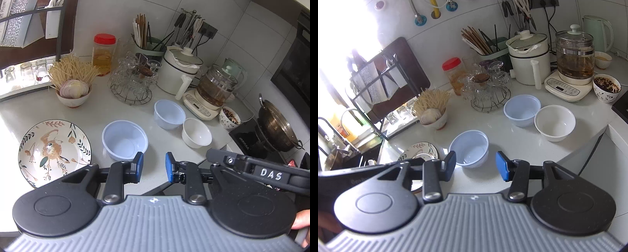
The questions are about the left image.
Order the white counter seen at (116, 108) and point (174, 177) by distance to the camera: which is closest? Tell me briefly.
Point (174, 177) is closer.

Order the white bowl seen at (196, 132) and the patterned plate seen at (54, 151) by distance to the camera: which is closest? Tell me briefly.
The patterned plate is closer.

Order point (233, 42) and point (232, 192) by distance to the camera: which is closest? Tell me briefly.
Point (232, 192) is closer.

Order point (153, 79) and point (157, 28) by distance to the camera: which is closest? Tell me briefly.
Point (153, 79) is closer.

